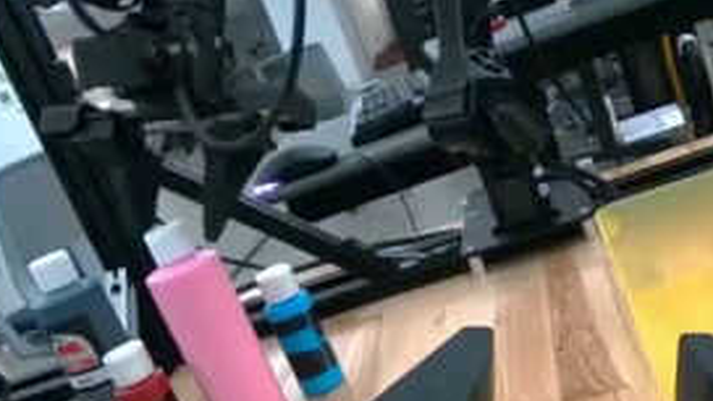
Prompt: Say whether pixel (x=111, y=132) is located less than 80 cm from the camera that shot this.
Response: Yes

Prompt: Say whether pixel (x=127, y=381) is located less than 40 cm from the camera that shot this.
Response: No

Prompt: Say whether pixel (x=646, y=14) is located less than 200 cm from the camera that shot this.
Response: Yes

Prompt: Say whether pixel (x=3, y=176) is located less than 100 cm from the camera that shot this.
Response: No

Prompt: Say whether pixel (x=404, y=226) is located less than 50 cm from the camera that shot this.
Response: No

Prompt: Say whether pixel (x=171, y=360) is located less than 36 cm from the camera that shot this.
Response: No

